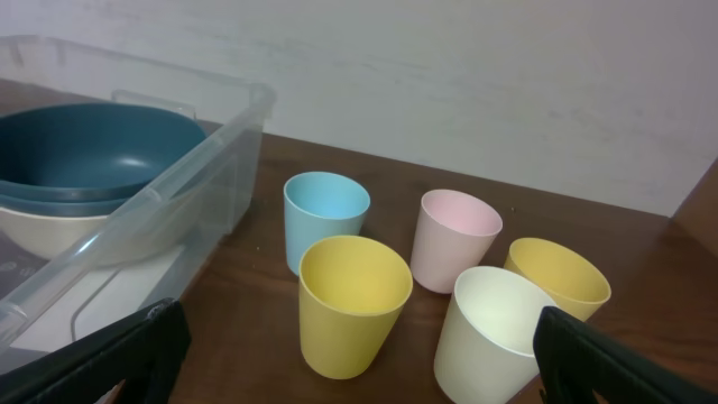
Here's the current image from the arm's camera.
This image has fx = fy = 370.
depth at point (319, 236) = 12 inches.
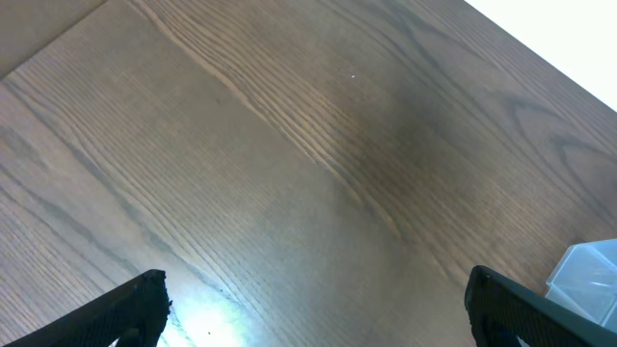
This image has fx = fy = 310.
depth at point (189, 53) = 17 inches.
